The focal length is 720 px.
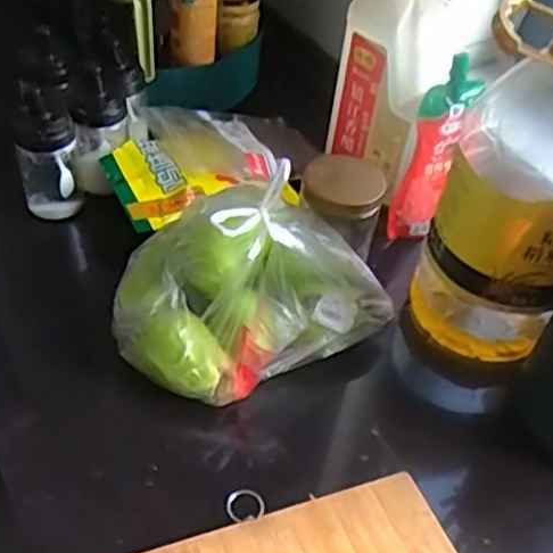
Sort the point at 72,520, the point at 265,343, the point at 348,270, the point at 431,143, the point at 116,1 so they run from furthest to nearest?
the point at 116,1, the point at 431,143, the point at 348,270, the point at 265,343, the point at 72,520

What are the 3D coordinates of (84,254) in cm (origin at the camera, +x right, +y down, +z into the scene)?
(-22.0, -2.5, 81.6)

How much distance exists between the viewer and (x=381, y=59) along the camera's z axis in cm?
78.2

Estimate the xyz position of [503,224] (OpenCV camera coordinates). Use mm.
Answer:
(184, -41, 597)

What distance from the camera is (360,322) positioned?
66.1 centimetres

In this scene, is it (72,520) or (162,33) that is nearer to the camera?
(72,520)

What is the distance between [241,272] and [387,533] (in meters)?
0.232

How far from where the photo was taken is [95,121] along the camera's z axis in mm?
762

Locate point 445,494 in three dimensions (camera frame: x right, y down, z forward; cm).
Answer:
(20.3, 26.2, 85.8)

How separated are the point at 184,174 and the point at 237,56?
26.5 cm

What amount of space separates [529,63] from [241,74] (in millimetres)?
447

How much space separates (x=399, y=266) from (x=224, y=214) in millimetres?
356

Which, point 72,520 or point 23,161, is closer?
point 72,520

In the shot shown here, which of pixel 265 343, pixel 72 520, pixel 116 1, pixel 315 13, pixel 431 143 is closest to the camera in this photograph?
pixel 72 520

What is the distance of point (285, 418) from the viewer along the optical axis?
0.701m

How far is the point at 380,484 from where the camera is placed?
0.565m

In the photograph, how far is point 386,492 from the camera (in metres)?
0.560

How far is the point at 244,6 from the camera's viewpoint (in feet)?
3.061

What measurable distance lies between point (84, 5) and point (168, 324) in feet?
1.652

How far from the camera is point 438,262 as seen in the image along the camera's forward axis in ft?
2.238

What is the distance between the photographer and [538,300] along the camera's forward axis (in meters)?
0.632

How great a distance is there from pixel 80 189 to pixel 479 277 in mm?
437

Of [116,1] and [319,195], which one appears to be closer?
[319,195]
